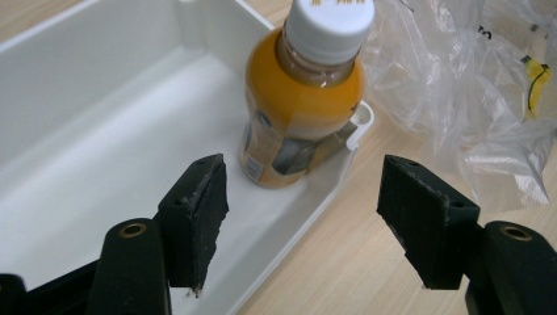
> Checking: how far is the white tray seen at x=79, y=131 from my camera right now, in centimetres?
Maybe 23.8 centimetres.
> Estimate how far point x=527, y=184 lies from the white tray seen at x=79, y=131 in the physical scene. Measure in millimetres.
About 331 millimetres.
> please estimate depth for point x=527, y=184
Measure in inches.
Maybe 7.0 inches.
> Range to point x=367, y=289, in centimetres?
The depth is 23.3 centimetres.
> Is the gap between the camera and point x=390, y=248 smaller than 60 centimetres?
Yes.
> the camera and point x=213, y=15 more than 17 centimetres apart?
Yes.
